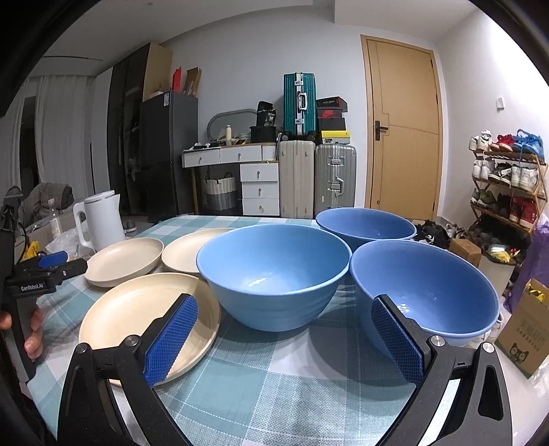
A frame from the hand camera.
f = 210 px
Guess how far point (368, 249) is from the lens. Answer in meters. Leave out the unit.
0.25
Less than 4 meters from the camera: is that where point (387, 173) is? Write 1 for yes and 0 for no.
1
Does point (191, 403) appear deeper in the image than point (126, 173)? Write 1 for yes and 0 for no.
0
In the actual world, point (227, 86) is how far from point (126, 173), in meters? Leave out the unit.
1.91
closest to cam between point (113, 311) and point (360, 161)?
point (113, 311)
Work out how far point (227, 86) is from the camera's viewpoint. Answer in meters. Leave out the unit.
2.14
In three-dimensional space, how far apart are point (360, 161) and point (191, 403), in meters? Leave out the unit.
2.68
